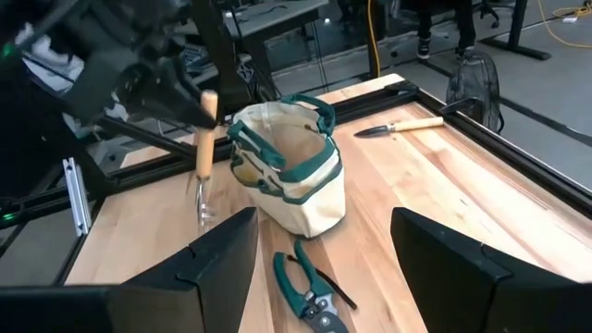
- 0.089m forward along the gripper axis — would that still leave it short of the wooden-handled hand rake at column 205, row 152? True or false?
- true
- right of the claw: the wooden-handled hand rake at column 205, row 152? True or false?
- false
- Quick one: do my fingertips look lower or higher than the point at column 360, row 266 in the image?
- higher
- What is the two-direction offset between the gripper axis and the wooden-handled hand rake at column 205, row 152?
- left 0.114m, down 0.043m
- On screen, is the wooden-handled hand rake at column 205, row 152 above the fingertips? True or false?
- true
